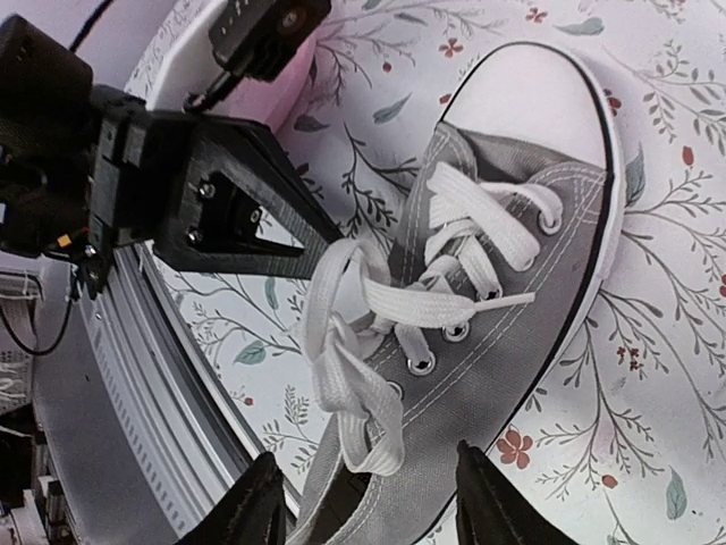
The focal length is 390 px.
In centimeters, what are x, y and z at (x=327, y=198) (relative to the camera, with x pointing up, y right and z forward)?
(4.3, -2.2, 22.7)

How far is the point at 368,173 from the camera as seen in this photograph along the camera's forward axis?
21.4 centimetres

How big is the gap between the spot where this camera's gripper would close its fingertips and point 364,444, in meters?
0.035

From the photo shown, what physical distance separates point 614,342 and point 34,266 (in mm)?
865

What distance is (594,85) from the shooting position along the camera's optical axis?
0.122 meters

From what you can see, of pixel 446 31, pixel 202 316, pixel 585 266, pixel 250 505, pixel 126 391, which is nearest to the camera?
pixel 250 505

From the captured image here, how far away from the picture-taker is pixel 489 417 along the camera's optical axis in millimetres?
128

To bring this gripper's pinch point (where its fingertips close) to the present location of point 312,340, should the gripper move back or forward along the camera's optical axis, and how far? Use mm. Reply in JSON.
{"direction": "forward", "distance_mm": 30}

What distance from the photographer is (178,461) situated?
0.276m

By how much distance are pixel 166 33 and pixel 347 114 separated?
392mm

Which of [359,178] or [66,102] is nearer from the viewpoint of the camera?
[66,102]

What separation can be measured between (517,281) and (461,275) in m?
0.020

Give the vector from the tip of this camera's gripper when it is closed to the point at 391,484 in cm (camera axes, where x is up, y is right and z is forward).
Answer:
(-2.5, 0.8, 3.2)

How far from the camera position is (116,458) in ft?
1.126

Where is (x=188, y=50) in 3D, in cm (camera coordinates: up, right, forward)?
(9.2, -7.4, 13.3)

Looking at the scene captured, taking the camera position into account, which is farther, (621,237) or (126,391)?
(126,391)

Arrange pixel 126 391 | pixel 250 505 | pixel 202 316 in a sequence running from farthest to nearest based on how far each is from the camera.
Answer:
pixel 126 391, pixel 202 316, pixel 250 505

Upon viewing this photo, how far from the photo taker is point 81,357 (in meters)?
0.410

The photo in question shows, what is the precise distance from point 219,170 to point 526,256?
0.117 meters

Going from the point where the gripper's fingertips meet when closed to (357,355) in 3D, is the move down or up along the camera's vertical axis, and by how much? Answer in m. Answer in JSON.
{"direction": "up", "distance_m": 0.025}

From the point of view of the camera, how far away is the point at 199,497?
25.9 centimetres

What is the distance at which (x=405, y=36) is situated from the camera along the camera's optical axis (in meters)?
0.212

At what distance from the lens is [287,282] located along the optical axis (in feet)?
0.766

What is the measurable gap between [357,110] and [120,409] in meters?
0.370

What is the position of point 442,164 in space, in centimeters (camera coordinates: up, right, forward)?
(3.7, 2.7, 13.0)

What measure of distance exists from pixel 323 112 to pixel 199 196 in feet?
0.405

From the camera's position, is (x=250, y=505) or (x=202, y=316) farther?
(x=202, y=316)
